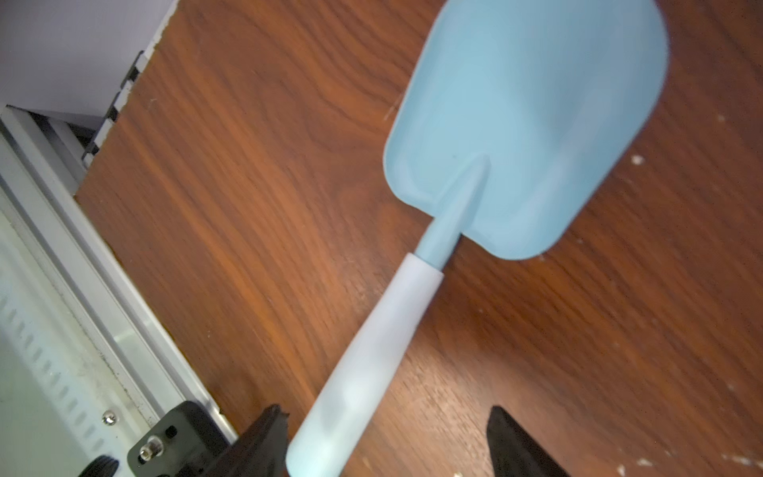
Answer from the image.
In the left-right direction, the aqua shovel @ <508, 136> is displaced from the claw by 0.050 meters right.
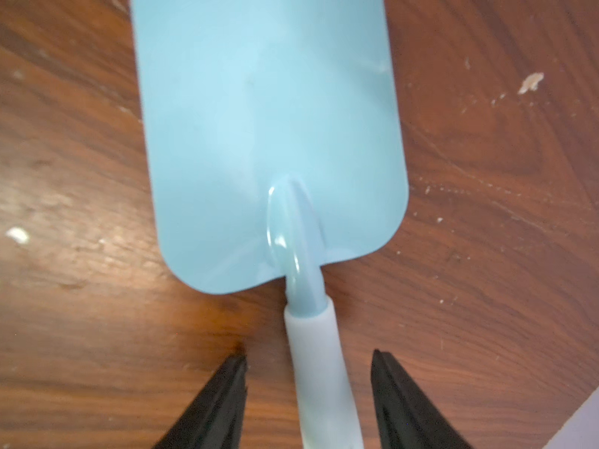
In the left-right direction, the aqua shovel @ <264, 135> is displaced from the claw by 0.011 meters left.
